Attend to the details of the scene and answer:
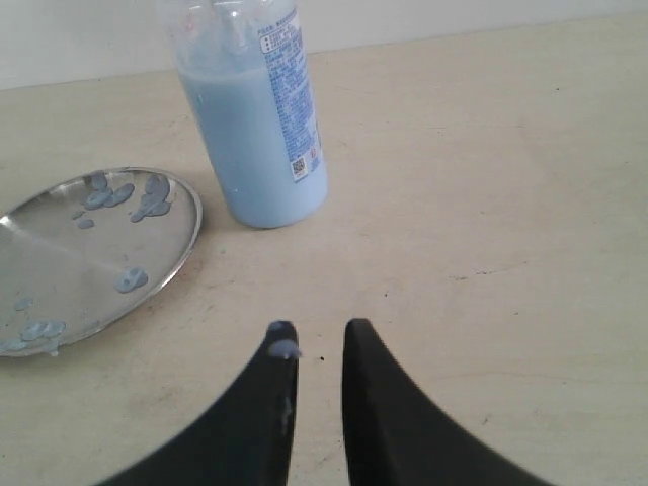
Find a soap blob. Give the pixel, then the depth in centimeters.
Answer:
(284, 349), 9.9 centimeters

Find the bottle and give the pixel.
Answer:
[259,141]

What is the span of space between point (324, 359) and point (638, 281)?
7.50 inches

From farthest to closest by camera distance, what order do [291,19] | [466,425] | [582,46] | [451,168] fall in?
[582,46], [451,168], [291,19], [466,425]

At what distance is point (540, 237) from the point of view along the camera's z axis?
337 millimetres

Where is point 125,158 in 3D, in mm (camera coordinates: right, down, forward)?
(-201, -65, 510)

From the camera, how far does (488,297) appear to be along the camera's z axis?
0.306m

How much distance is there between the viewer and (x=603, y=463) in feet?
0.739

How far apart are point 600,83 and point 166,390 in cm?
45.8

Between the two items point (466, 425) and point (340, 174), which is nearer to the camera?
point (466, 425)

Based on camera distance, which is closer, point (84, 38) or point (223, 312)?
point (223, 312)

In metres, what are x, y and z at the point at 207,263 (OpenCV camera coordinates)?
(-0.085, 0.030, 0.369)

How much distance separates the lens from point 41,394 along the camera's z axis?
30.3 centimetres

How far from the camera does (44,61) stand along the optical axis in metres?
0.677

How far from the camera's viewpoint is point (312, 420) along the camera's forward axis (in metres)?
0.263

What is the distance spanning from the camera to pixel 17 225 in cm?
43.2

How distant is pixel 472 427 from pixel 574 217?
175 millimetres

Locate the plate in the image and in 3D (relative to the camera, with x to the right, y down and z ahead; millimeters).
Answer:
(61, 262), at (-203, 31, 392)

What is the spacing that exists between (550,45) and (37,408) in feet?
1.895

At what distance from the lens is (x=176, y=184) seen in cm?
43.1
